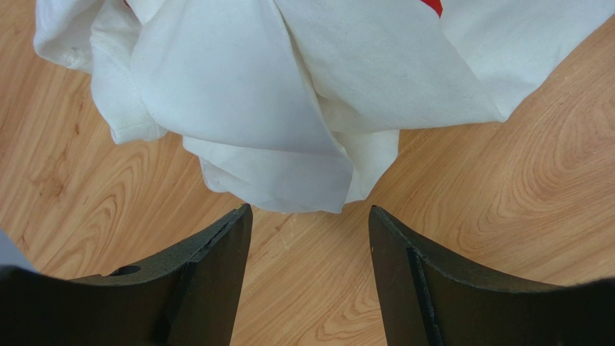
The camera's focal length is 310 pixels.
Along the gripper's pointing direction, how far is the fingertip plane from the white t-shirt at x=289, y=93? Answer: about 2.5 cm
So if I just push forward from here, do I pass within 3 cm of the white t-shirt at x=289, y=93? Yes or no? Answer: no
